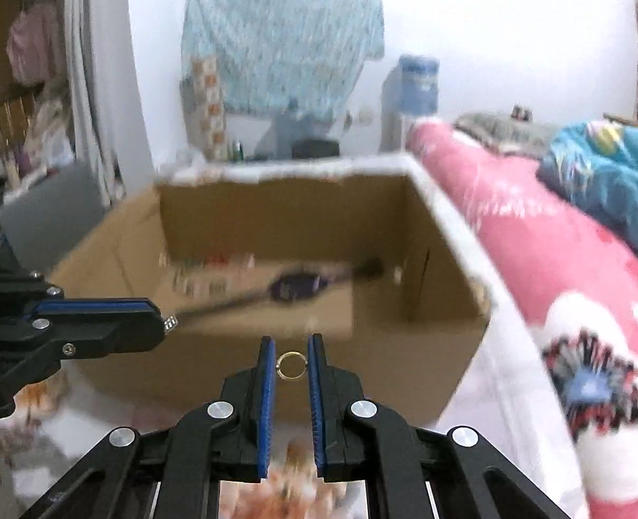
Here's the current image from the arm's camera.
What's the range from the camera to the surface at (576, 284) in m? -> 0.272
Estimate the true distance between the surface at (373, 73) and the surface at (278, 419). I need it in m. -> 2.046
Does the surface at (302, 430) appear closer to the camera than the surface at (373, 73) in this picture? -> yes
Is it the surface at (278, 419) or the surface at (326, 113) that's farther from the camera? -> surface at (326, 113)
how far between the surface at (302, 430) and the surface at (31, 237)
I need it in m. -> 1.590
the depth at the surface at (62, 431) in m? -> 0.184
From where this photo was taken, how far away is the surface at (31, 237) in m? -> 1.071
